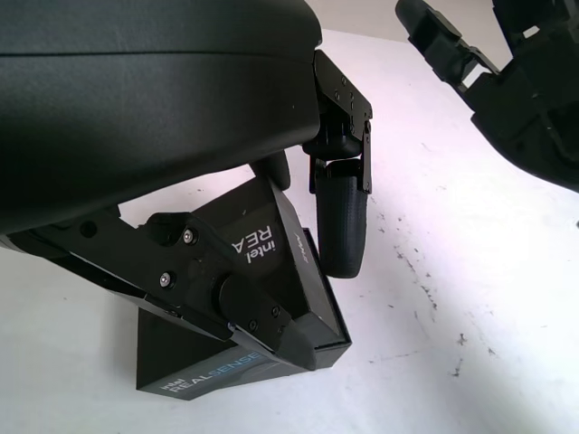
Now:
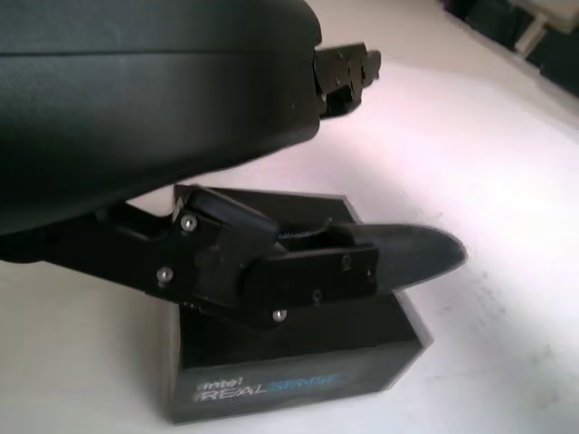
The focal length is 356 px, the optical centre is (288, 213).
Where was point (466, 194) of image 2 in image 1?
[424, 201]
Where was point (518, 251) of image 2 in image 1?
[462, 252]
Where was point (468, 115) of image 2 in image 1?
[442, 116]
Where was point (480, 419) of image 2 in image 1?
[399, 388]
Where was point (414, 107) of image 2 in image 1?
[391, 113]
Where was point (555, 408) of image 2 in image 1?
[459, 378]
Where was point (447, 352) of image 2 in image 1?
[383, 339]
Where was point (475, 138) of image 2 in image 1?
[444, 142]
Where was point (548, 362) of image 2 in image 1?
[464, 344]
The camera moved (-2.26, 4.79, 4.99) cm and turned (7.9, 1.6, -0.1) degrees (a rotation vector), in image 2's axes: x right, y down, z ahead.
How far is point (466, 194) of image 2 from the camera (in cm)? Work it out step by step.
Same point in image 1: (424, 201)
Lens distortion: small
Without the rotation = (424, 201) rotated by (-7.9, -1.6, 0.1) degrees = (413, 250)
Parallax in y = 250 - 194 = 56 px
Pixels from centre = 250 - 213 = 37 px
Depth = (focal length * move down - pixels from centre * move ahead) / parallax = (356 * 4.79 - 37 * 4.99) / 56 = (1705.24 - 184.63) / 56 = 1520.61 / 56 = 27.2 cm
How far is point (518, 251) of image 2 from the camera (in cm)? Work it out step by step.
Same point in image 1: (462, 252)
Lens distortion: small
Without the rotation = (462, 252) rotated by (-7.9, -1.6, 0.1) degrees = (454, 302)
Parallax in x = 454 - 518 = -64 px
Pixels from centre = 454 - 288 = 166 px
Depth = (focal length * move right - pixels from centre * move ahead) / parallax = (356 * (-2.26) - 166 * 4.99) / (-64) = (-804.56 - 828.34) / (-64) = -1632.9 / (-64) = 25.5 cm
